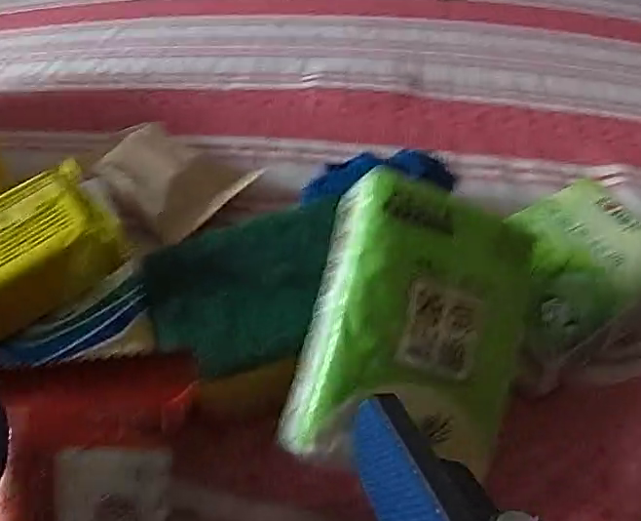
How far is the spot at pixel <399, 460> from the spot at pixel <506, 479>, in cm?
approx. 8.7 centimetres
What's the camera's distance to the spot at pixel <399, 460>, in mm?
approx. 97 millimetres
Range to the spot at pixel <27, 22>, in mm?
approx. 487 millimetres
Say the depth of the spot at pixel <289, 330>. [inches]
approx. 6.9 inches
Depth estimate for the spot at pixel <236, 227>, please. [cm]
approx. 20.3 centimetres
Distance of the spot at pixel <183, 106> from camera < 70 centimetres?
yes
